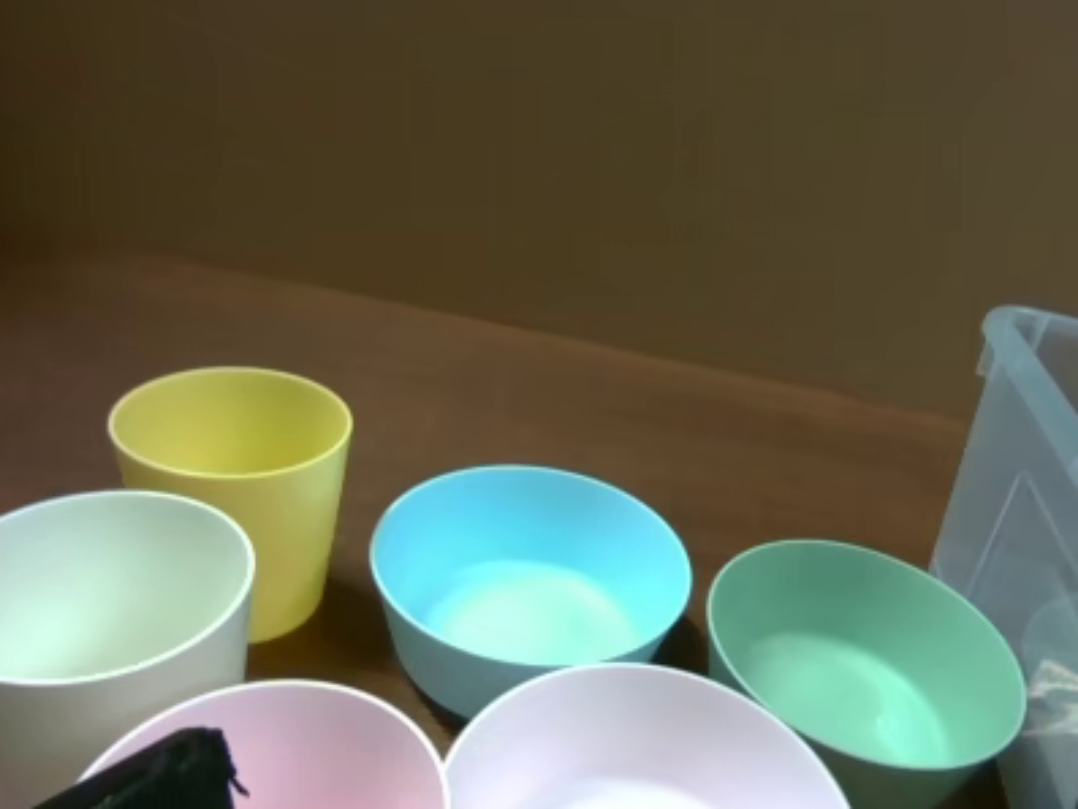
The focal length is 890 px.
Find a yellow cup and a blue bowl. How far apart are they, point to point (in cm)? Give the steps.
Yellow cup: pixel (229, 433), depth ≈ 33.4 cm
Blue bowl: pixel (530, 566), depth ≈ 38.8 cm
Offset in the image plane ≈ 12.1 cm
Depth offset = 38.8 − 33.4 = 5.4 cm
Straight-line distance = √(offset in the image plane² + depth offset²) = √(12.1² + 5.4²) = 13.3 cm
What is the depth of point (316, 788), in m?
0.217
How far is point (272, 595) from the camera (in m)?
0.314
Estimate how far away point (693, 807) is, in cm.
28.8
